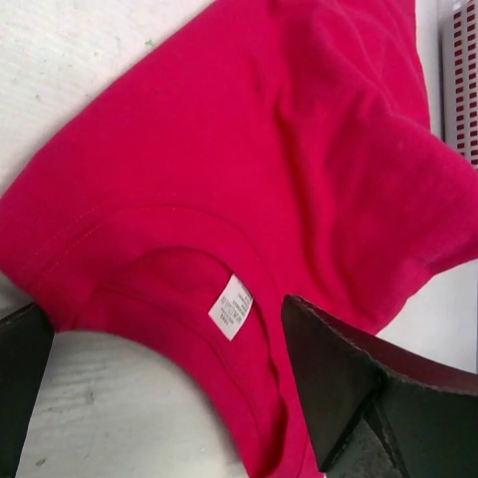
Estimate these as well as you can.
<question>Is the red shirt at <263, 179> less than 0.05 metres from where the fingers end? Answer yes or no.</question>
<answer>No</answer>
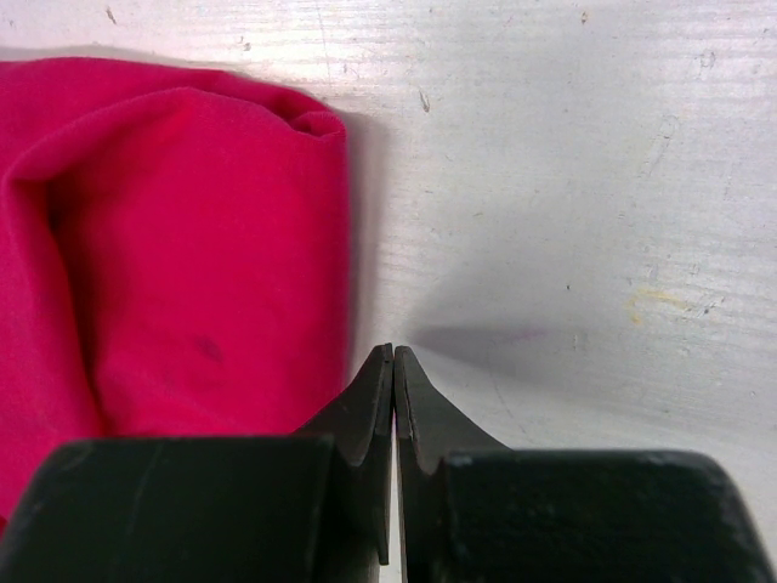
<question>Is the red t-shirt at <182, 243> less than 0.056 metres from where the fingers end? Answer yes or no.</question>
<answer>No</answer>
